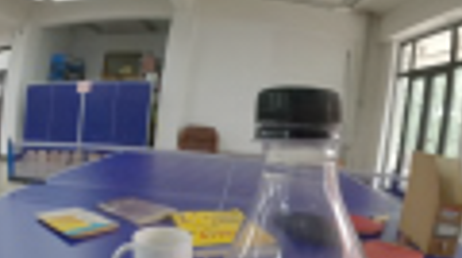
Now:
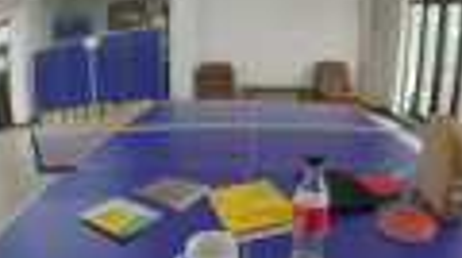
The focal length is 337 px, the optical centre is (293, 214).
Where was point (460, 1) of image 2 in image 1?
[445, 73]
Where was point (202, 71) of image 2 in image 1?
[187, 133]
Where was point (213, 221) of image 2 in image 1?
hidden
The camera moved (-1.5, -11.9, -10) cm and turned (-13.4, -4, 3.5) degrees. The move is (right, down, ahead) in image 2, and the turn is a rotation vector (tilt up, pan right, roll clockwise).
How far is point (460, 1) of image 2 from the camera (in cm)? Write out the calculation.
Match in image 1: (445, 73)
Lens distortion: too large to triangulate
Depth ≈ 353.9 cm
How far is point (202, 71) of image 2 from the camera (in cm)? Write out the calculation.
Match in image 1: (187, 133)
Lens distortion: too large to triangulate
Depth ≈ 555.2 cm
